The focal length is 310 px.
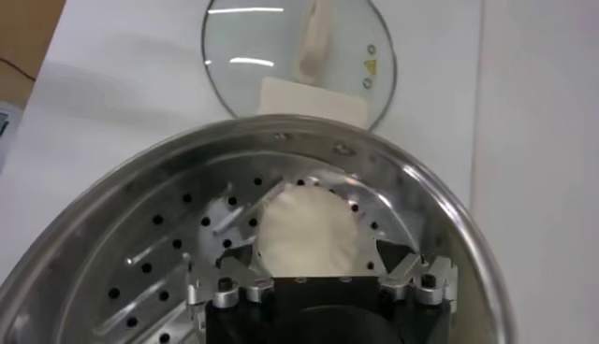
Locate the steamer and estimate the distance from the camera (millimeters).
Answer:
(449,234), 219 millimeters

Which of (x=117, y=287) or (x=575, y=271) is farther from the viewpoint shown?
(x=575, y=271)

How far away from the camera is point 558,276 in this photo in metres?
0.488

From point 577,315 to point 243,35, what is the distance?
67.0 centimetres

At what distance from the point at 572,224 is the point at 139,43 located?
71.0cm

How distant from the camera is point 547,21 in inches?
22.54

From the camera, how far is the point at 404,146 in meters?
0.462

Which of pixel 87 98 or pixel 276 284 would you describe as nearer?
pixel 276 284

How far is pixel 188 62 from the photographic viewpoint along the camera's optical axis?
39.8 centimetres

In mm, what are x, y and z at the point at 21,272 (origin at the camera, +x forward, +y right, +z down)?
(138, -126, 43)

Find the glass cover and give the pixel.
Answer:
(299, 59)

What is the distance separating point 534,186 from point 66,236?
607 mm

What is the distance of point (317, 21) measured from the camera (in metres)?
0.378

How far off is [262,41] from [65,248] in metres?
0.359

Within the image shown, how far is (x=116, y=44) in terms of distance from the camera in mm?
379

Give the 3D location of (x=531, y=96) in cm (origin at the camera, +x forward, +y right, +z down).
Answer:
(52.8, 39.7, -14.0)

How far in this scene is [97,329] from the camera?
7.96 inches

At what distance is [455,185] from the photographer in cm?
47.6

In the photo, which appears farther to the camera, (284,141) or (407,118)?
(407,118)
